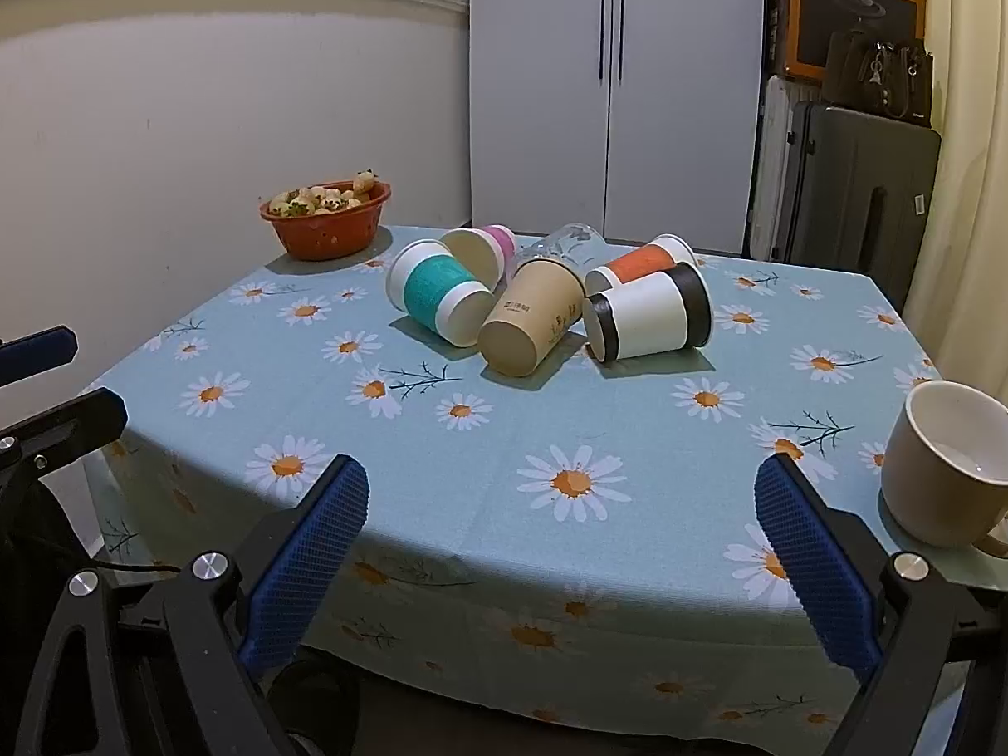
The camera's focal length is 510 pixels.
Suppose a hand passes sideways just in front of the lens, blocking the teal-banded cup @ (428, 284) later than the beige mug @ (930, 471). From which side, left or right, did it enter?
Right.
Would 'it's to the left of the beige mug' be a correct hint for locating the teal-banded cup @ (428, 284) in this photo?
Yes.
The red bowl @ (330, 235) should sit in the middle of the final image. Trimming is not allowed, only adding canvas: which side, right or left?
Left.
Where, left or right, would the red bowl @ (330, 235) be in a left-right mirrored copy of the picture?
Right.
